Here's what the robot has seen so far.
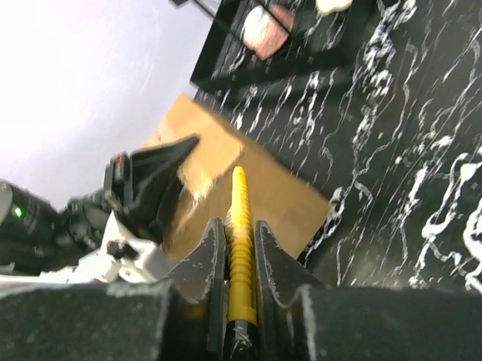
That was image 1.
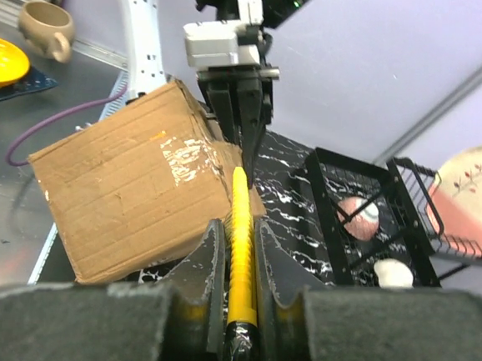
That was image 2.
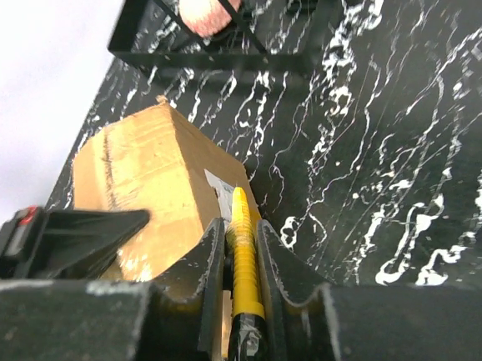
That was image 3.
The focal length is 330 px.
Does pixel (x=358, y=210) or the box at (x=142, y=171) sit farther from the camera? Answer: Pixel (x=358, y=210).
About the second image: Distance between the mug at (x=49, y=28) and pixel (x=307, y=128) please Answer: 707 millimeters.
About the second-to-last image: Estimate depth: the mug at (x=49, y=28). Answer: 645 millimeters.
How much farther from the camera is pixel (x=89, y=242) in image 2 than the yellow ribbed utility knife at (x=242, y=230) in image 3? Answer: 180 millimeters.
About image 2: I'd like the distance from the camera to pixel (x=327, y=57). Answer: 839 millimeters.
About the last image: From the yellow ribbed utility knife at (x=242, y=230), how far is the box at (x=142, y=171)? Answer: 192 millimeters.
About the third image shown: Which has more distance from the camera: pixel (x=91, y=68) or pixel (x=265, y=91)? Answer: Pixel (x=91, y=68).
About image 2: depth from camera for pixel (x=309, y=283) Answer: 78 millimeters.
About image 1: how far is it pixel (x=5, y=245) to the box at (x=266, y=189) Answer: 255 millimeters.
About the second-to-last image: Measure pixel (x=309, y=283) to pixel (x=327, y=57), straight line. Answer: 861 millimeters.
